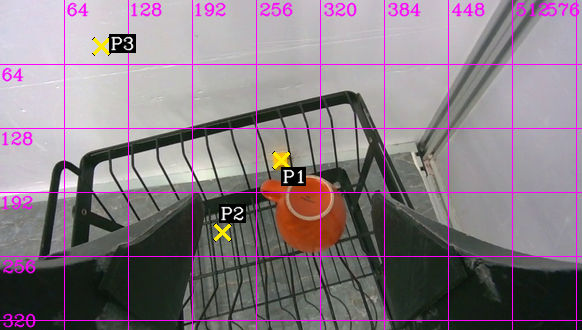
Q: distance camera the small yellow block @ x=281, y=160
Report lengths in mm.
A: 531 millimeters
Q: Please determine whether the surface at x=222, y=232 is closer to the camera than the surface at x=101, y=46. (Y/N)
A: N
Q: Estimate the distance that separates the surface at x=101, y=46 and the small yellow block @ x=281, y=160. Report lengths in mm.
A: 309 millimeters
